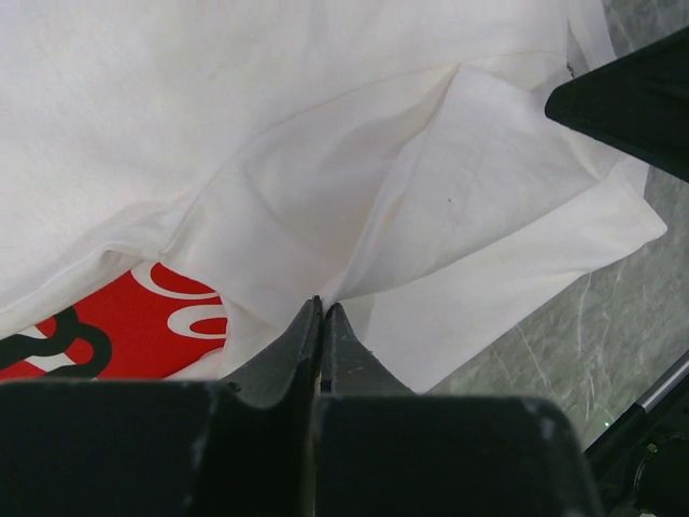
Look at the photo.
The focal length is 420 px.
The spot at pixel (x=670, y=130) lies at roughly 15.0 centimeters from the camera.
As the crow flies, the spot at pixel (x=630, y=353) to the spot at pixel (x=390, y=37) is 29.2 centimeters.
The camera is separated from the spot at pixel (x=281, y=326) by 19.6 centimeters.
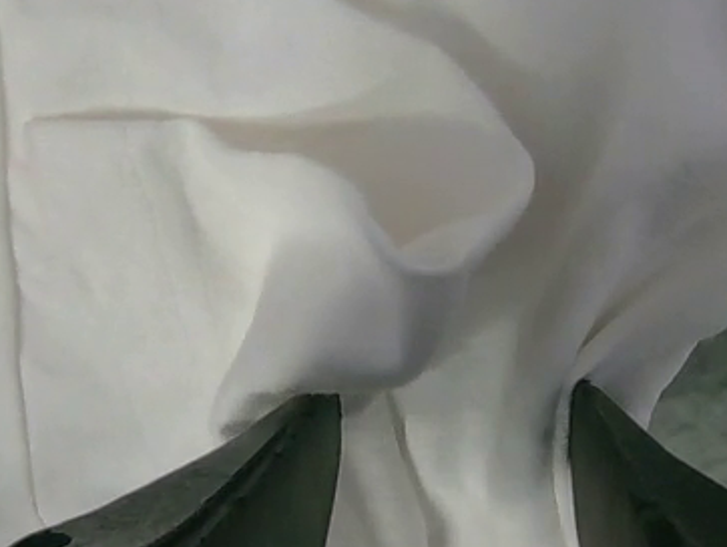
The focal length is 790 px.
The spot at pixel (x=398, y=354) lies at roughly 14.6 centimeters from the camera.
As the crow flies, the spot at pixel (x=386, y=83) to the spot at pixel (x=308, y=163) is 1.9 centimeters.
The camera is separated from the spot at pixel (x=422, y=509) by 16.7 centimeters.
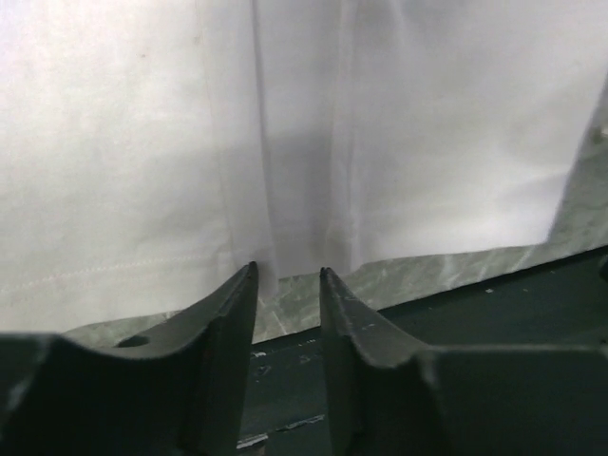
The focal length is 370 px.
The spot at pixel (x=58, y=213) lies at roughly 12.7 centimeters from the camera.
As the crow flies, the spot at pixel (x=450, y=253) to the spot at pixel (x=455, y=189) is 3.5 centimeters.
The camera is separated from the spot at pixel (x=450, y=253) by 18.4 centimeters.
